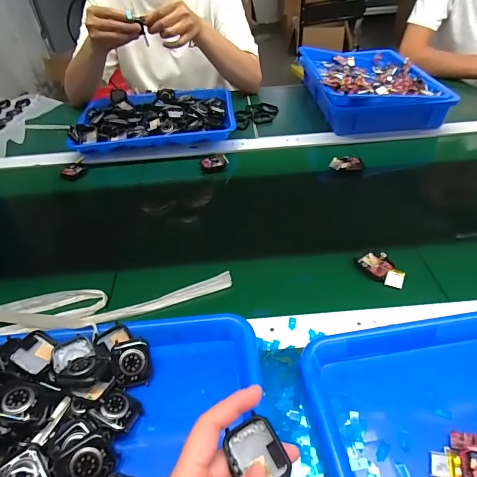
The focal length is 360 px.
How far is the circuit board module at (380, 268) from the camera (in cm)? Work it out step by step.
Endpoints: (362, 256), (402, 289)
Real size ~ 6.7 cm
Size in the image = sqrt((402 - 362)**2 + (289 - 256)**2) = 52 px
Depth = focal length * real size / size in the image = 360 * 6.7 / 52 = 46.4 cm
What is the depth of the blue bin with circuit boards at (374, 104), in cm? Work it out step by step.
Endpoints: (310, 93), (460, 97)
Real size ~ 33.6 cm
Size in the image = sqrt((460 - 310)**2 + (97 - 93)**2) = 150 px
Depth = focal length * real size / size in the image = 360 * 33.6 / 150 = 80.6 cm
